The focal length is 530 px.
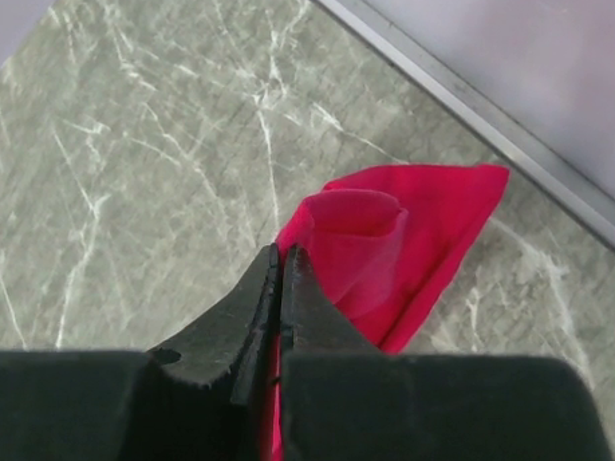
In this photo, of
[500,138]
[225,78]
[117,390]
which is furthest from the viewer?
[225,78]

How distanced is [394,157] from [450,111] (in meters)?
0.05

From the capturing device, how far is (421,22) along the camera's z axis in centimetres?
36.4

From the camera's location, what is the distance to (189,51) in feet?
1.45

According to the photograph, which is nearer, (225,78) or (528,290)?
(528,290)

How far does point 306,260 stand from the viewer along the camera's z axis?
13.4cm

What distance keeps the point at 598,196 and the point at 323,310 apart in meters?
0.31

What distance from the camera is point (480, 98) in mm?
372

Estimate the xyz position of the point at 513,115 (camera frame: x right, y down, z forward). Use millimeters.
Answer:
(143, -80, 362)

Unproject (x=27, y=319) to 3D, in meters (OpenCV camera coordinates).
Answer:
(-0.250, 0.079, 0.470)

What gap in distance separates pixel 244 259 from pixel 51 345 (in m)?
0.20

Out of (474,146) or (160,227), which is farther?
(160,227)

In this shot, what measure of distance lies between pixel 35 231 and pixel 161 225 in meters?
0.13

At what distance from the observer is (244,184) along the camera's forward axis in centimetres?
41.5

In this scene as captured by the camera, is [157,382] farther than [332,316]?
No

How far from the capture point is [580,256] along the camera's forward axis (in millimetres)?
337

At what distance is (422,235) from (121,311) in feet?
0.84

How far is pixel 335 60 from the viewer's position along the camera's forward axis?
1.311 feet

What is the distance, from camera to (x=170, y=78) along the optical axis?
1.459 feet

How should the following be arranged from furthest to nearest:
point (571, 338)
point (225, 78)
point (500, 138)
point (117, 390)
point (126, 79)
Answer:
point (126, 79)
point (225, 78)
point (500, 138)
point (571, 338)
point (117, 390)

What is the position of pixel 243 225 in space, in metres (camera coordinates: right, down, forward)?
(-0.050, -0.004, 0.412)

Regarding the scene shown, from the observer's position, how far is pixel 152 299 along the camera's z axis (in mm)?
432

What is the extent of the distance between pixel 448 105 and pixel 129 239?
27.8cm
